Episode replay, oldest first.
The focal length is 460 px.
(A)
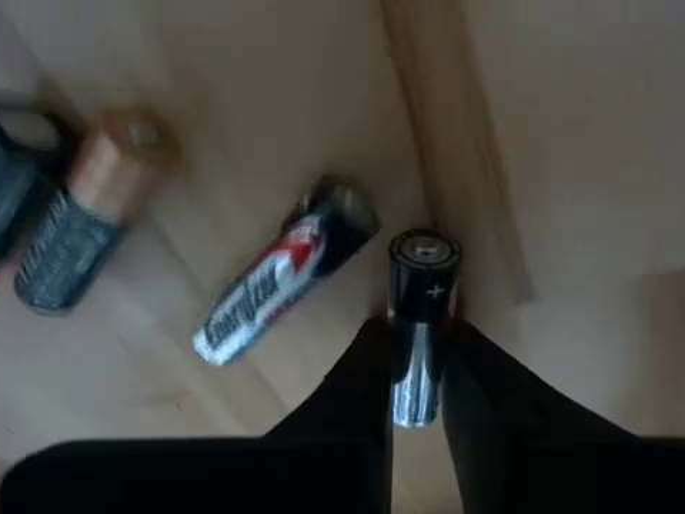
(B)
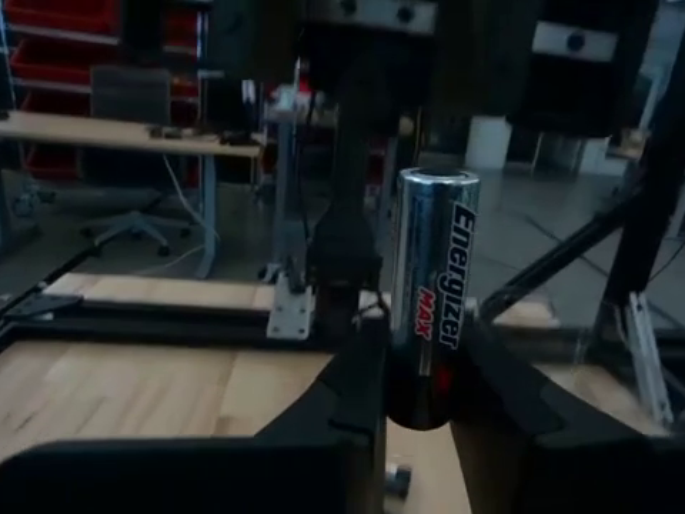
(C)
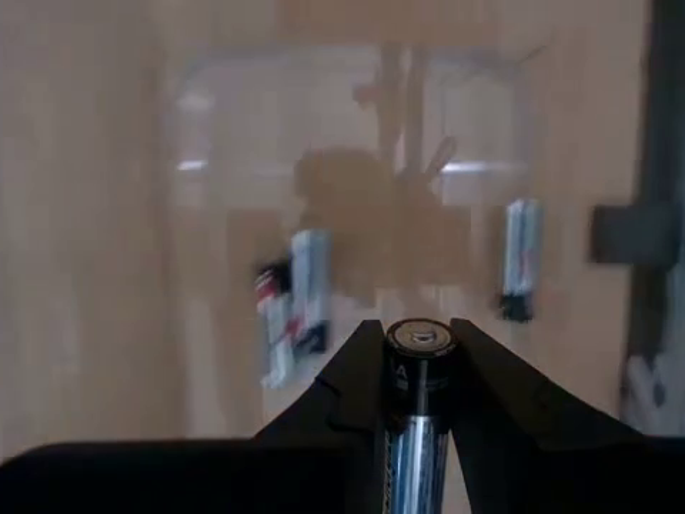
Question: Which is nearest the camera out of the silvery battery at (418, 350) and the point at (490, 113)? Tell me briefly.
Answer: Pretty sure it's the silvery battery at (418, 350).

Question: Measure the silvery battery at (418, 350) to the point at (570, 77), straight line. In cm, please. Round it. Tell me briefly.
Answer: About 16cm.

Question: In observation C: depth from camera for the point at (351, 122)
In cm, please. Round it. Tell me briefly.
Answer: Somewhere near 19cm.

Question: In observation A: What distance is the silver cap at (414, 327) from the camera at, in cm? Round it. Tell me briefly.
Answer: I'd say 9cm.

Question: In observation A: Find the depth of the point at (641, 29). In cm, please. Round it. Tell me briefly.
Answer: Estimated at 7cm.

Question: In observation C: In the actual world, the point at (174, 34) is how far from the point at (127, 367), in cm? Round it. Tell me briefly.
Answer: It comes to 14cm.

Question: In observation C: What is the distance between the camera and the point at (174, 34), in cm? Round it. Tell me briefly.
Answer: It's about 18cm away.

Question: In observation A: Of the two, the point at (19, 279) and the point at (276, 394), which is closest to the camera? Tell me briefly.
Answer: That would be the point at (19, 279).

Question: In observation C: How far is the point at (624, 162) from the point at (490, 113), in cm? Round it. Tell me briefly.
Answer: 6cm or so.

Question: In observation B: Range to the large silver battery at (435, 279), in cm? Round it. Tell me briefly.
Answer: I'd say 8cm.

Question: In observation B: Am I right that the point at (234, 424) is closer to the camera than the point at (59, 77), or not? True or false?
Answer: true

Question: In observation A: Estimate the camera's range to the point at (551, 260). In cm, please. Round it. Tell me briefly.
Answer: The depth is 10cm.

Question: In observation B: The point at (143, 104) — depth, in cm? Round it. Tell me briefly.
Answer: 294cm from the camera.

